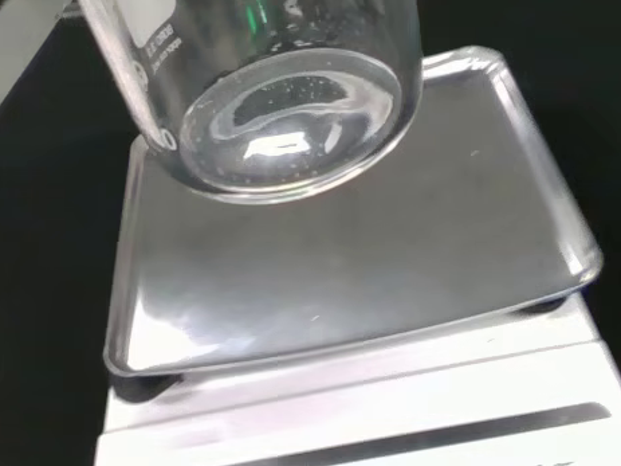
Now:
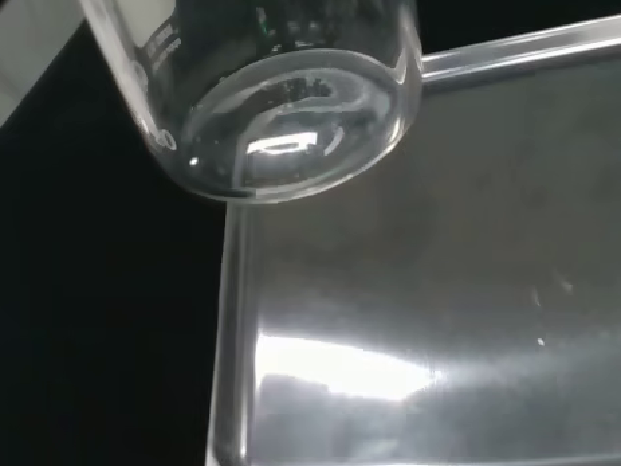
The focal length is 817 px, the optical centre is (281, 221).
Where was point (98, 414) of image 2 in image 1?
[48, 356]
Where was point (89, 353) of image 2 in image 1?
[41, 316]
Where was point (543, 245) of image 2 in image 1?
[324, 218]
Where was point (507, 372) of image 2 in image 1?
[289, 297]
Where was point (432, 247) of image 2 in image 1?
[257, 224]
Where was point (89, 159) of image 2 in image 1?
[39, 172]
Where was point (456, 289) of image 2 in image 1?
[267, 250]
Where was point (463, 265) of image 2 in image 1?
[274, 234]
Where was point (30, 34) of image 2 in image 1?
out of view
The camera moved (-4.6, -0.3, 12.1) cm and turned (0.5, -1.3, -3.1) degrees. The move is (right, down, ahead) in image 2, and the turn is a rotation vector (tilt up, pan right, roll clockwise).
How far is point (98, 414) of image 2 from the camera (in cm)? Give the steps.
In image 1: (48, 356)
Lens distortion: small
Without the rotation = (48, 356) rotated by (-0.5, 1.3, 3.1) degrees = (61, 350)
Disparity in y = 350 − 414 = -64 px
Pixels from centre = 350 − 221 = 129 px
Depth = (focal length × move down − pixels from centre × move ahead) / disparity = (817 × (-0.3) − 129 × 12.1) / (-64) = (-245.1 − 1560.9) / (-64) = -1806 / (-64) = 28.2 cm
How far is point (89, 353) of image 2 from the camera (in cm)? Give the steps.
In image 1: (41, 316)
Lens distortion: small
Without the rotation = (41, 316) rotated by (-0.5, 1.3, 3.1) degrees = (56, 310)
Disparity in y = 310 − 353 = -43 px
Pixels from centre = 310 − 221 = 89 px
Depth = (focal length × move down − pixels from centre × move ahead) / disparity = (817 × (-0.3) − 89 × 12.1) / (-43) = (-245.1 − 1076.9) / (-43) = -1322 / (-43) = 30.7 cm
